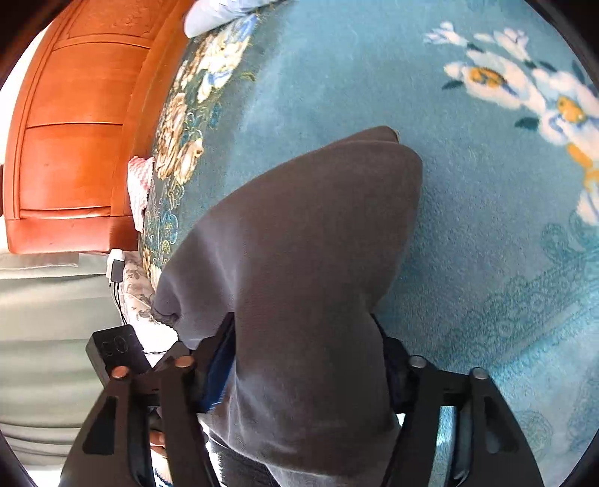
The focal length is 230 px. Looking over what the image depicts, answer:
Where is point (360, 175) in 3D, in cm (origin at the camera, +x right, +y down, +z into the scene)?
(2.8, -3.7, 9.6)

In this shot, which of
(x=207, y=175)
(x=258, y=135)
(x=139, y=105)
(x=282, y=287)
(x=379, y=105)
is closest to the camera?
(x=282, y=287)

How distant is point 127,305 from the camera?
46.3cm

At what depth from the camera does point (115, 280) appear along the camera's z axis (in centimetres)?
54.0

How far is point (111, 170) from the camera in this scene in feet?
1.579

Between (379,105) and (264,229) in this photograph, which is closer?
(264,229)

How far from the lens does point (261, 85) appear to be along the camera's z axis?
203 millimetres

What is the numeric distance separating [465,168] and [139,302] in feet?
2.024

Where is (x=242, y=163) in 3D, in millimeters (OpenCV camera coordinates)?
(-61, -101, 227)

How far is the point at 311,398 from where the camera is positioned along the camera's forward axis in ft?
0.243

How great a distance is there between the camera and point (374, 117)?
130 mm

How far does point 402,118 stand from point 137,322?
1.950ft

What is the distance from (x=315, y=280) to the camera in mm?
90

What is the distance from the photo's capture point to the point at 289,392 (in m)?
0.077

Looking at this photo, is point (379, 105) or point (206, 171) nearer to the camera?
point (379, 105)

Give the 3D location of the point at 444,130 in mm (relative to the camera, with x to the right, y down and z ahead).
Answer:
(87, -76, 101)

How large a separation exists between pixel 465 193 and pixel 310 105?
0.459ft

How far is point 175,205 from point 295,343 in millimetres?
398

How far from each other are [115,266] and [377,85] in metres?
0.767

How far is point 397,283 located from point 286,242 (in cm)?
7.8

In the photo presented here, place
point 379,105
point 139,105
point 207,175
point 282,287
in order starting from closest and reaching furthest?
point 282,287
point 379,105
point 207,175
point 139,105

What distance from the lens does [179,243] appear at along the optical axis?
1.190ft

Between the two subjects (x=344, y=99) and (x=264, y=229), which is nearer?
(x=264, y=229)
